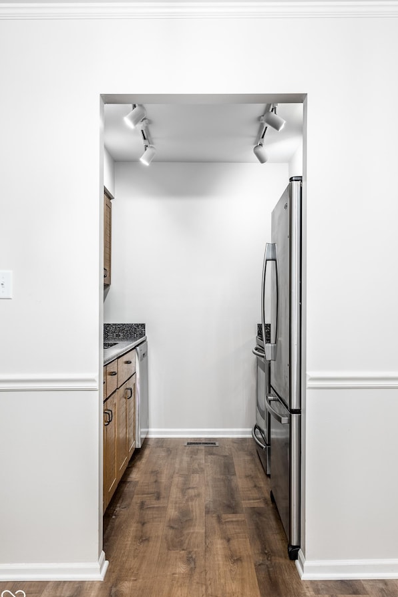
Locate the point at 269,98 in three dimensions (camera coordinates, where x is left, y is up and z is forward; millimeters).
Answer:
(-337, 957, 2210)

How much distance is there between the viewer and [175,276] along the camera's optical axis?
4.44 metres

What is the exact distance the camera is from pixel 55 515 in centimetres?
217

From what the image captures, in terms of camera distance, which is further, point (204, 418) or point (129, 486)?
point (204, 418)

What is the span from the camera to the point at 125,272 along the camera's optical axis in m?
4.44

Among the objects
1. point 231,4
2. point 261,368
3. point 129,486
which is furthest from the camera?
point 261,368

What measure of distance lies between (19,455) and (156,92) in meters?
1.81

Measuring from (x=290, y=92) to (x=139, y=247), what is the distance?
8.33 feet

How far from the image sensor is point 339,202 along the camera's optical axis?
2.17 metres

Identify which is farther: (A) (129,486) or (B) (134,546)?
(A) (129,486)

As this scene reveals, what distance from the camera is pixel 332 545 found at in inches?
85.5

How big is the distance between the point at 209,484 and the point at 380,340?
1719 mm

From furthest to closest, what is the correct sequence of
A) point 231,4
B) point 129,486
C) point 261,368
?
point 261,368, point 129,486, point 231,4

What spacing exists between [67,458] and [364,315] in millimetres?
1544

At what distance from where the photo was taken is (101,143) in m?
2.23

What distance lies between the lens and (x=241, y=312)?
442 centimetres

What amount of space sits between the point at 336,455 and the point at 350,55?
1875mm

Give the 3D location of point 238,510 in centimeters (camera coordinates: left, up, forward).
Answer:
(-24, -130, 285)

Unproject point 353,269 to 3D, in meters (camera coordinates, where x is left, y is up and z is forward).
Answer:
(-0.73, 0.14, 2.17)

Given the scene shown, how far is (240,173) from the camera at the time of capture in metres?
4.41

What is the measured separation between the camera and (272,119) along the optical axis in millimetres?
3064

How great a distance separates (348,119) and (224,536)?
2.24 meters

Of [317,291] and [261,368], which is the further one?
[261,368]
